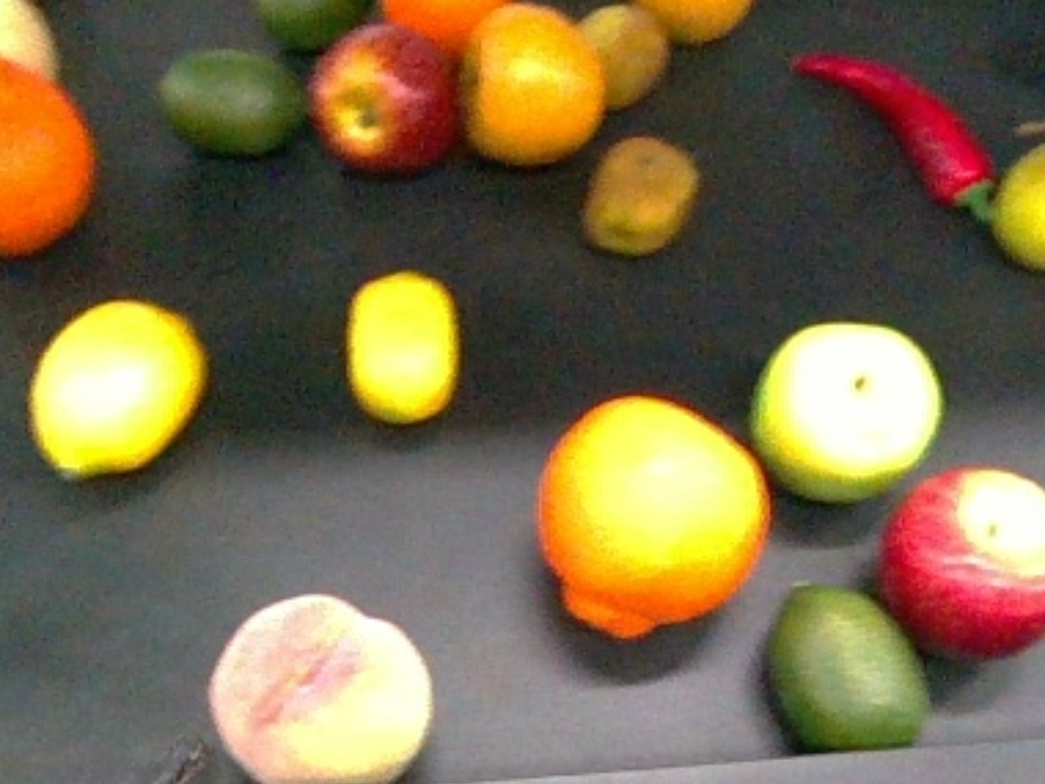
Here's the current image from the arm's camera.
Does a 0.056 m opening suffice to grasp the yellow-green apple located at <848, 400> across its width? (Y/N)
N
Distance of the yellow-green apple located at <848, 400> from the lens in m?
0.474 m
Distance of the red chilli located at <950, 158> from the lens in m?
0.627 m
